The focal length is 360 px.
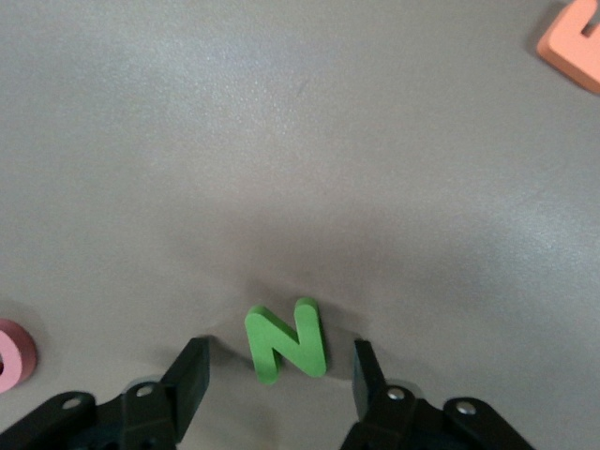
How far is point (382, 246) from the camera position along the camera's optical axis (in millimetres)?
147

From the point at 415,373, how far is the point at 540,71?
0.129 m

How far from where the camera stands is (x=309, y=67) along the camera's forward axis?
0.137 metres

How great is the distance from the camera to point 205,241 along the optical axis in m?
0.148

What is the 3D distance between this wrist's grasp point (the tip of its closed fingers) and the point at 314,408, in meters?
0.023

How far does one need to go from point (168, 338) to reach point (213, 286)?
0.103ft

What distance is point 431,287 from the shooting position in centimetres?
14.9

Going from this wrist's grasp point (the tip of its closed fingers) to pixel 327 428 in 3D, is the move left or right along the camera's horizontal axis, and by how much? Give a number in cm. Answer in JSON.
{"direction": "right", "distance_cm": 2.1}

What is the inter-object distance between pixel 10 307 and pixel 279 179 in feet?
0.422

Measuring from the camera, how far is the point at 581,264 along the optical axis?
0.478 ft

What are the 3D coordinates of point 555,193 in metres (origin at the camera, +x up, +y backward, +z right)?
(0.014, -0.142, 0.099)

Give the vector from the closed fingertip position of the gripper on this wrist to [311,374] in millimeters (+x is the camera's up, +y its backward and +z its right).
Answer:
(2, 14, 14)

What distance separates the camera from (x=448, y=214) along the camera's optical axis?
14.4 centimetres

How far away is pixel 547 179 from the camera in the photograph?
0.141 meters

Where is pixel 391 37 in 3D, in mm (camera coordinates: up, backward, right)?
(72, -134, 33)

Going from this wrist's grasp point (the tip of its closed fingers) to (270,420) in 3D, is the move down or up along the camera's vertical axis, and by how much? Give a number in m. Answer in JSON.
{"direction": "down", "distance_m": 0.022}

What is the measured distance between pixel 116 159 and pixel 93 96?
26mm

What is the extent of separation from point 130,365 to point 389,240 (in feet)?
0.405

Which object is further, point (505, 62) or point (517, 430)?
point (517, 430)

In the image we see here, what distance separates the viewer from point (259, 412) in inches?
6.28

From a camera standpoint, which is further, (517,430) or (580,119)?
(517,430)

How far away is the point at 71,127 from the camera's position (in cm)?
14.2

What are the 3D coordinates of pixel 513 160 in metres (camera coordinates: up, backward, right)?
(0.027, -0.140, 0.082)

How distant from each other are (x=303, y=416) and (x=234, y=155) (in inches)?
4.57
